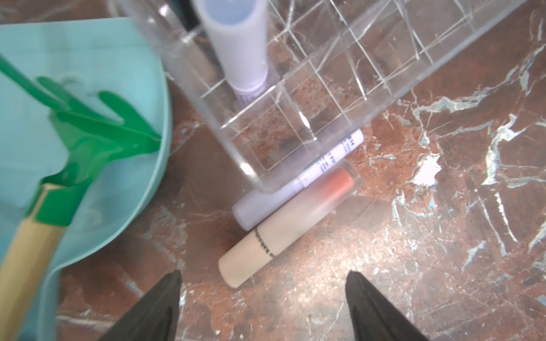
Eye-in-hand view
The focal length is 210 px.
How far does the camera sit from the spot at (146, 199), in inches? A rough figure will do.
4 in
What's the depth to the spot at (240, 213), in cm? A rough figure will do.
12 cm
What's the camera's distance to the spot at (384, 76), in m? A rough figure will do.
0.13 m
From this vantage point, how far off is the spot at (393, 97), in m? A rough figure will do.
0.13 m
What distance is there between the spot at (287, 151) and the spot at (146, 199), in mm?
83 mm
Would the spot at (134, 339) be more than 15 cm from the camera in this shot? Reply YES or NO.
NO
